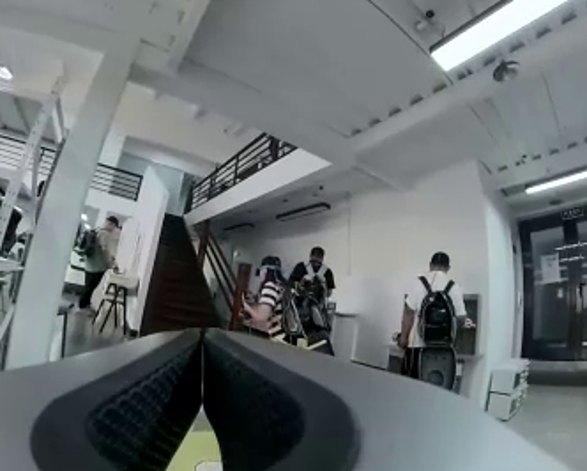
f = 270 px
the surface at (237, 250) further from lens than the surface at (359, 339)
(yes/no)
yes
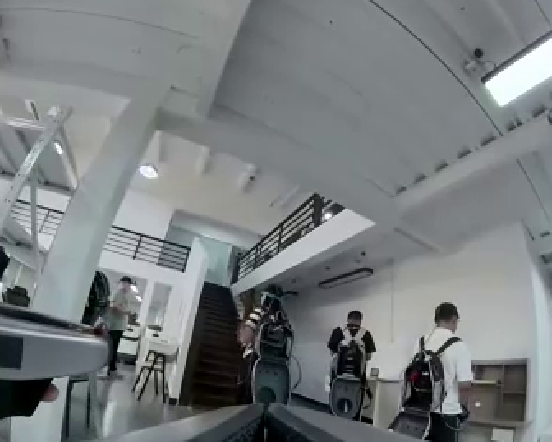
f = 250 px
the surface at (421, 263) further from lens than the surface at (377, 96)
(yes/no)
yes
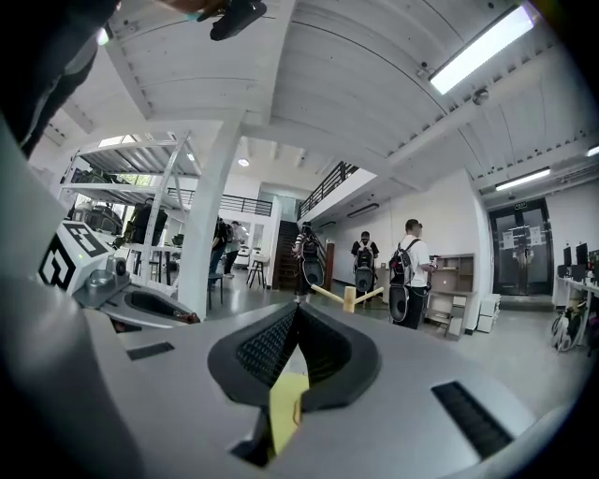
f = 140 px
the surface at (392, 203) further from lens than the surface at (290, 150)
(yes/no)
no
